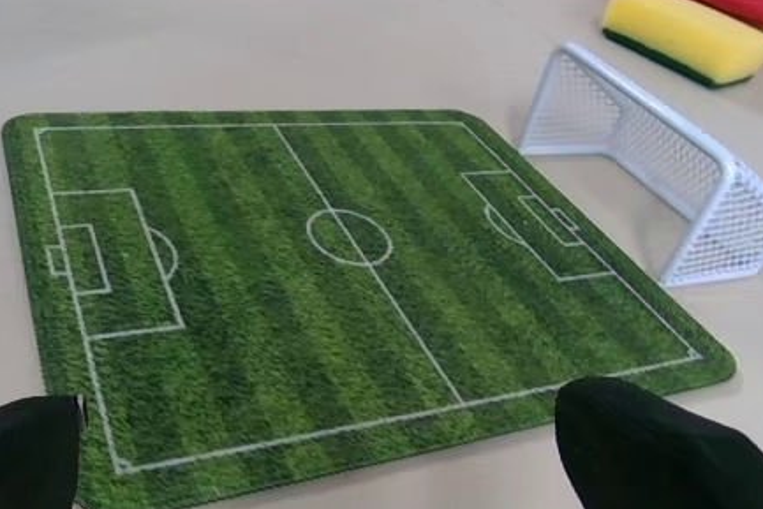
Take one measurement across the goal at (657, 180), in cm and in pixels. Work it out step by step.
True size ≈ 12.7 cm
Opposite edges: (543, 73), (756, 273)
Apparent size = √((756 − 543)² + (273 − 73)²) = 292 px
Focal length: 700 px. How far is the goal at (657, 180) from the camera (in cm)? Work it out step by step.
Distance from the camera = focal length × true size / apparent size = 700 × 12.7 / 292 = 30.4 cm
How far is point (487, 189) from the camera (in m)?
0.300
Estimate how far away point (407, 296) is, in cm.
23.6
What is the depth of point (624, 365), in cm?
23.0
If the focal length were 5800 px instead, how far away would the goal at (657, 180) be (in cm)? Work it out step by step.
Distance from the camera = focal length × true size / apparent size = 5800 × 12.7 / 292 = 252.3 cm
